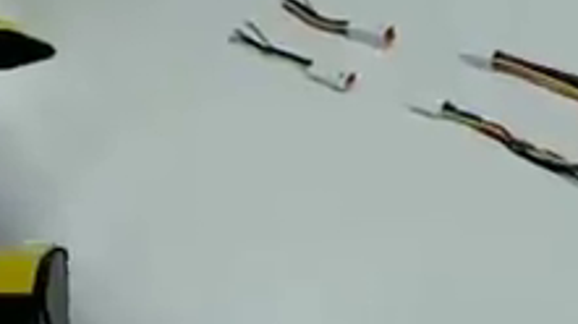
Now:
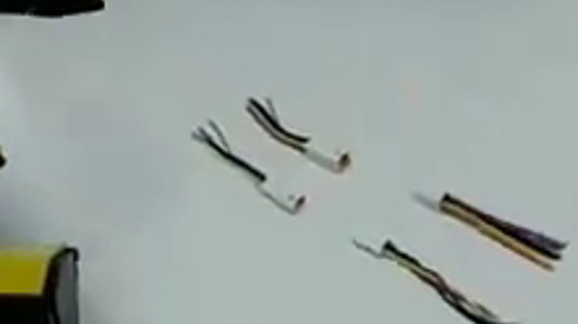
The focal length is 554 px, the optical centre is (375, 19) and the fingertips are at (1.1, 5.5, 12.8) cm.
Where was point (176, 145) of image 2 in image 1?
[215, 48]
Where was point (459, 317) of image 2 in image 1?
[526, 164]
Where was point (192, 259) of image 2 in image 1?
[244, 150]
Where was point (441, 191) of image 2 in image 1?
[490, 49]
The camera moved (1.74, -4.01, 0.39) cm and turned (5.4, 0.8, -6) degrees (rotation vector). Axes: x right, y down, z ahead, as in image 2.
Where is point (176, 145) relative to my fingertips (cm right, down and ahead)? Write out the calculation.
Same point in image 1: (215, 48)
Lens distortion: too large to triangulate
Depth ≈ 32.7 cm
Right of the camera ≈ -12.6 cm
Down from the camera ≈ 8.0 cm
Offset = (right, down, depth) − fingertips = (-12.6, 8.0, 32.7) − (1.1, 5.5, 12.8) = (-13.7, 2.5, 19.9) cm
Between the fingers? no
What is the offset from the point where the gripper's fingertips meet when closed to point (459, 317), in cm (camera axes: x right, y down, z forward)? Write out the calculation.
Same point in image 1: (526, 164)
Lens distortion: too large to triangulate
Depth ≈ 21.2 cm
Right of the camera ≈ 3.6 cm
Down from the camera ≈ 12.9 cm
Offset = (right, down, depth) − fingertips = (3.6, 12.9, 21.2) − (1.1, 5.5, 12.8) = (2.5, 7.4, 8.4) cm
Between the fingers? no
